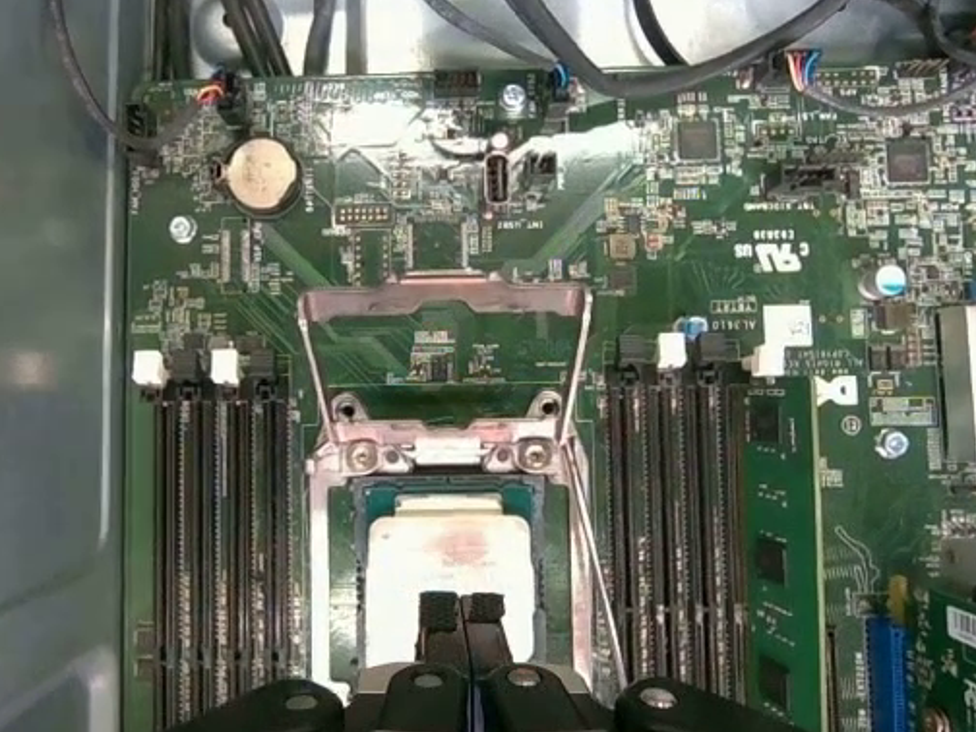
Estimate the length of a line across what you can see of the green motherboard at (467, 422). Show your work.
True size ~ 22.5 cm
Opposite edges: (126, 421), (945, 425)
Size in the image = sqrt((945 - 126)**2 + (425 - 421)**2) = 819 px
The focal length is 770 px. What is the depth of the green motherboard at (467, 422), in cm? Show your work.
Distance = focal length * true size / size in the image = 770 * 22.5 / 819 = 21.2 cm
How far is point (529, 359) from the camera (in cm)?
21.3
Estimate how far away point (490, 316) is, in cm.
21.4
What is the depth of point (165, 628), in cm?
20.8
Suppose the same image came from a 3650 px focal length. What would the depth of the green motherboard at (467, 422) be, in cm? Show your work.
Distance = focal length * true size / size in the image = 3650 * 22.5 / 819 = 100.3 cm
